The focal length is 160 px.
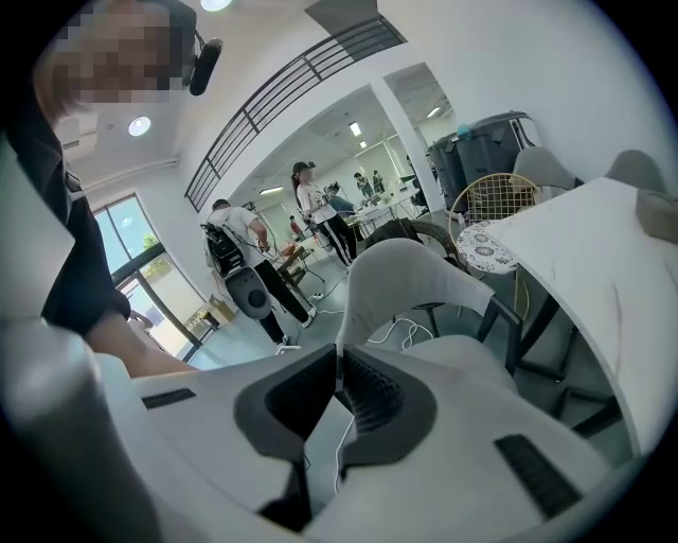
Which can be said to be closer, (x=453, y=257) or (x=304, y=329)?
(x=453, y=257)

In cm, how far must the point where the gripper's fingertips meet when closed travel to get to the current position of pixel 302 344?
160.8

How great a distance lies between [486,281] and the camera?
0.95 m

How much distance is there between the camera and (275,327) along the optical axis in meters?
1.65

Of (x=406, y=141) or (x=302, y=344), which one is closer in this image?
(x=302, y=344)

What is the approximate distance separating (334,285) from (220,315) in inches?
124.66

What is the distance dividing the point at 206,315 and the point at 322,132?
517.3cm

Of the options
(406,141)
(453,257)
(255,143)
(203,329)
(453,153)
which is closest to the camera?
(453,257)

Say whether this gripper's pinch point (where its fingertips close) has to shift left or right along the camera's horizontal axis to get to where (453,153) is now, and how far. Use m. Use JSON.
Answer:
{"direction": "right", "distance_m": 1.265}

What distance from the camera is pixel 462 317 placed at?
0.87 metres

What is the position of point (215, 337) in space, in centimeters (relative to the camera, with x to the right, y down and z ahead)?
(-296.8, 168.4, 307.3)

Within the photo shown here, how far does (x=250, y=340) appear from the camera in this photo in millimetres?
2256

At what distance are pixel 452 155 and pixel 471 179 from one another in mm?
543

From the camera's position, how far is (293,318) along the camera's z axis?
6.529 ft

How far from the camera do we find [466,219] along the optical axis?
57.79 inches

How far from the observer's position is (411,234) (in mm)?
931

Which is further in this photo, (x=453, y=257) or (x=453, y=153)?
(x=453, y=153)

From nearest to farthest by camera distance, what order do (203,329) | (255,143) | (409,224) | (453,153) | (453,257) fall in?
(453,257) < (409,224) < (453,153) < (255,143) < (203,329)

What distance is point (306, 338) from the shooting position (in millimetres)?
1537

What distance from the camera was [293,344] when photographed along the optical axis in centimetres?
157.7

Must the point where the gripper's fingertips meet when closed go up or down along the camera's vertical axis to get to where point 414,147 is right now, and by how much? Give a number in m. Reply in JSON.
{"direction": "up", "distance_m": 1.918}

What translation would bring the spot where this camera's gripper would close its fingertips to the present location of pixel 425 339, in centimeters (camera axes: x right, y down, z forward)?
(56.1, 41.7, 80.4)

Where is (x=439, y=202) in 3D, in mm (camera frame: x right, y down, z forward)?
(1696, -1116, 2362)

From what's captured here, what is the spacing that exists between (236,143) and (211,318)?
13.674 ft

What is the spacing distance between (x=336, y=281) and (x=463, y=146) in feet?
6.90

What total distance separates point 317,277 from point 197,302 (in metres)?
3.54

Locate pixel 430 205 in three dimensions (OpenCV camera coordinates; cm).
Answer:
(156.9, -107.4, 244.2)
